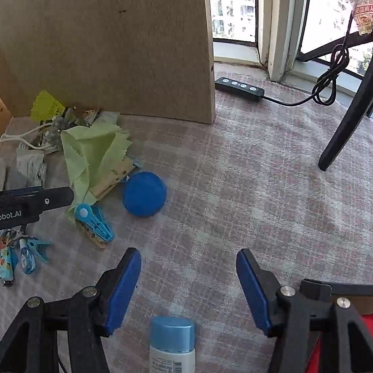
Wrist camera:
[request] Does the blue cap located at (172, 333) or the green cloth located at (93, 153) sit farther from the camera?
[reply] The green cloth.
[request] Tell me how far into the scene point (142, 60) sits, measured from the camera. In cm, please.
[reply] 16.0 cm.
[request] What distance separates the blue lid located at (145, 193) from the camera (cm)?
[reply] 18.9 cm.
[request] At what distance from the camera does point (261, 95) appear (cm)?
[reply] 19.5 cm.
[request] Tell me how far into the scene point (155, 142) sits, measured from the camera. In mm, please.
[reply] 214 mm.
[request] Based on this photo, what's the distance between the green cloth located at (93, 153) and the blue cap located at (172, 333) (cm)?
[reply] 18.2 cm.
